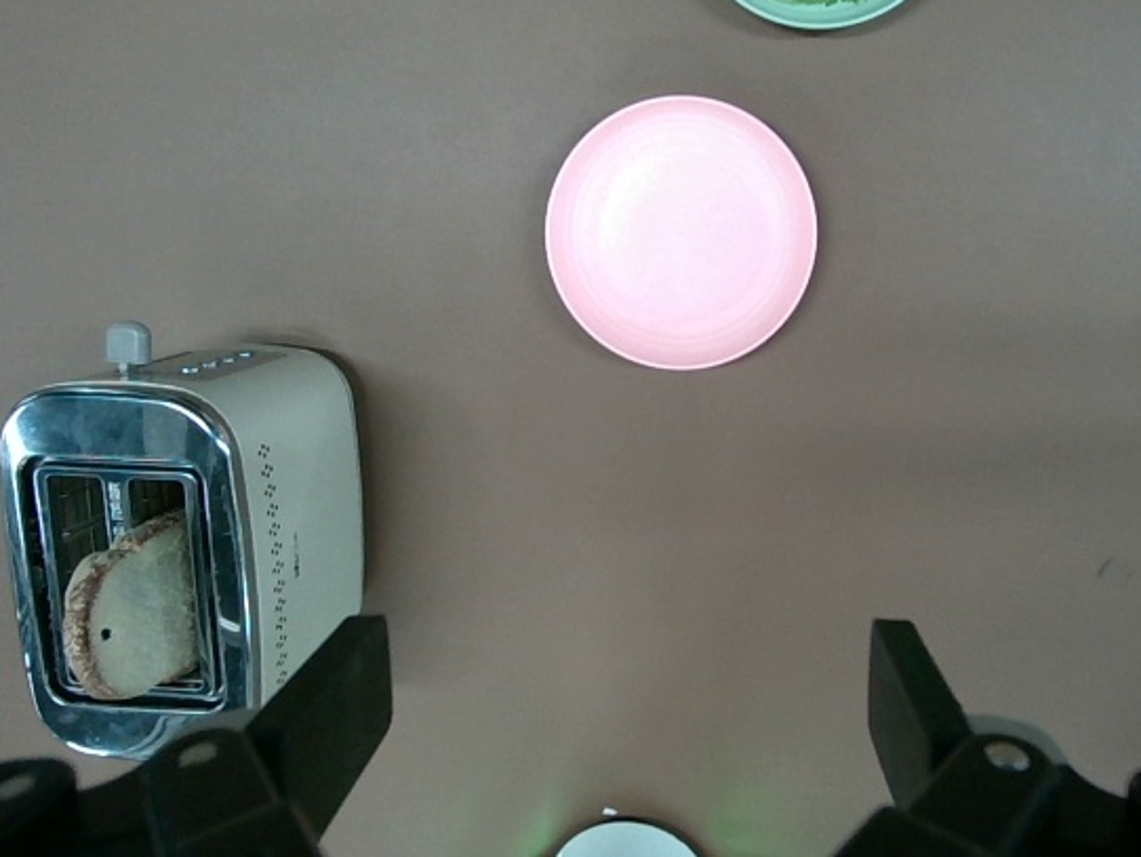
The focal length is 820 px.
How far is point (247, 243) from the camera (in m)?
0.64
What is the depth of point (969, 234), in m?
0.61
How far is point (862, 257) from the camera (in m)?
0.62
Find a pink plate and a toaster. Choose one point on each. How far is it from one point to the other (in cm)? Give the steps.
Pink plate: pixel (681, 209), depth ≈ 61.5 cm
Toaster: pixel (232, 436), depth ≈ 49.3 cm
Offset in the image plane ≈ 31.6 cm
Depth offset = 61.5 − 49.3 = 12.2 cm
Straight-line distance = √(offset in the image plane² + depth offset²) = √(31.6² + 12.2²) = 33.9 cm
